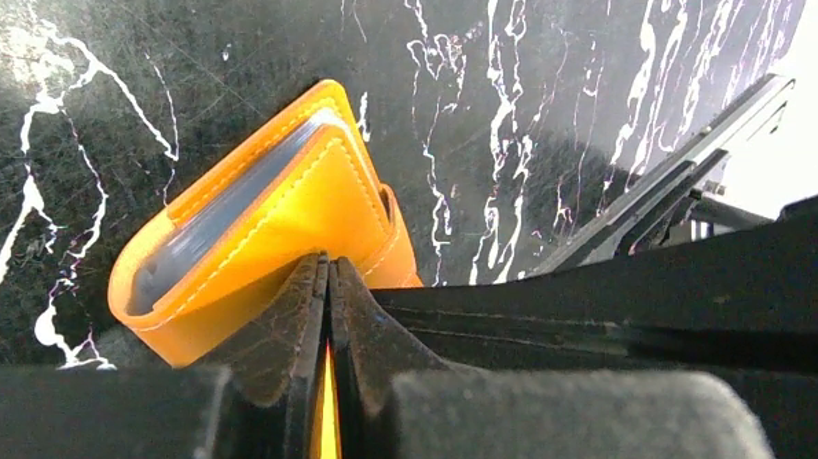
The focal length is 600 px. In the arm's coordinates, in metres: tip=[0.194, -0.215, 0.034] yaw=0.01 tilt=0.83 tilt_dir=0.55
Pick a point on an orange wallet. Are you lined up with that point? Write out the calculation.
Orange wallet: pixel (290, 202)
Where the gripper would land if lowered vertically: (260, 226)
Offset right in the picture ≈ -0.011 m, ignoring height (the point only appears right of the landing spot because of the viewpoint)
Offset up in the picture ≈ 0.022 m
Picture right, in the arm's axes = (cos(yaw), sin(yaw)) = (cos(0.01), sin(0.01)) = (1.000, 0.010)
Picture up, in the arm's axes = (-sin(yaw), cos(yaw)) = (-0.010, 1.000)
Move = offset right * picture right + offset up * picture up = -0.011 * (1.000, 0.010) + 0.022 * (-0.010, 1.000) = (-0.011, 0.022) m
Target = tip + move = (0.194, -0.215) + (-0.011, 0.022) = (0.183, -0.193) m
Length of the move = sqrt((-0.011)^2 + 0.022^2) = 0.025 m
Lined up (within 0.02 m)? 0.025 >= 0.02, so no
